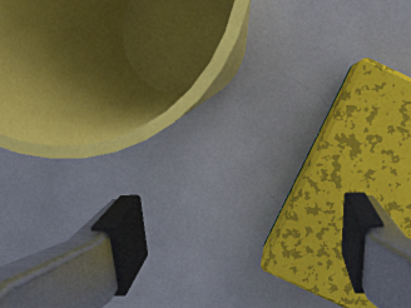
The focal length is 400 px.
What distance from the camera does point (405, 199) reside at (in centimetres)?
15.9

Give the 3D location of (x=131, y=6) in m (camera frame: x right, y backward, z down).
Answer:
(-0.034, -0.201, -0.070)

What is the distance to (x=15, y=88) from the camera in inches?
5.01

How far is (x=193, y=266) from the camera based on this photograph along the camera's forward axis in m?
0.216

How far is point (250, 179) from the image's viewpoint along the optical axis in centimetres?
20.3

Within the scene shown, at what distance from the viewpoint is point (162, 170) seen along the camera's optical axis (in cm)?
21.2

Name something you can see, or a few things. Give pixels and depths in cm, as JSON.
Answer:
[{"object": "sponge", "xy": [386, 161], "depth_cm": 15.9}]

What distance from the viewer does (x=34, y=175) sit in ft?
0.746

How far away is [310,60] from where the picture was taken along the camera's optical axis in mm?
190

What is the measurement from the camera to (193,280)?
21.7 cm

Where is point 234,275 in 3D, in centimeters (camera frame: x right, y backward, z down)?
(1.7, -21.1, 6.6)
